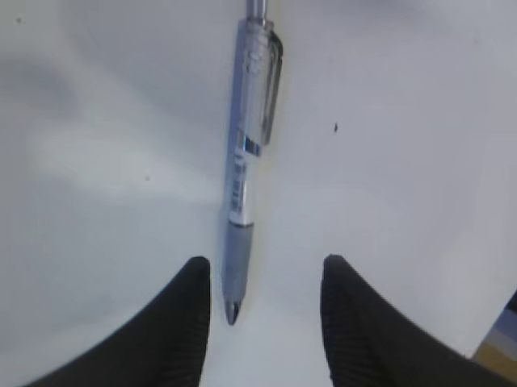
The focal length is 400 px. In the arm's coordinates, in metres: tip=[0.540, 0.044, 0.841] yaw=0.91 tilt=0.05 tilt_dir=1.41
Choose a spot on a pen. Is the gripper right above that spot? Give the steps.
Pen: at (244, 169)
Where the gripper would land: (259, 204)
Gap right in the image: about -0.006 m
Gap up in the image: about 0.018 m
Image right, in the arm's axes = (cos(yaw), sin(yaw)) = (cos(0.91), sin(0.91)) = (0.614, 0.790)
Image up, in the arm's axes = (-sin(yaw), cos(yaw)) = (-0.790, 0.614)
Move = gap right * image right + gap up * image up = -0.006 * (0.614, 0.790) + 0.018 * (-0.790, 0.614) = (-0.018, 0.006) m
New position = tip + move = (0.540, 0.044) + (-0.018, 0.006) = (0.522, 0.050) m
Distance to move = sqrt((-0.018)^2 + 0.006^2) = 0.019 m
Lined up (within 0.02 m)? 0.019 < 0.02, so yes
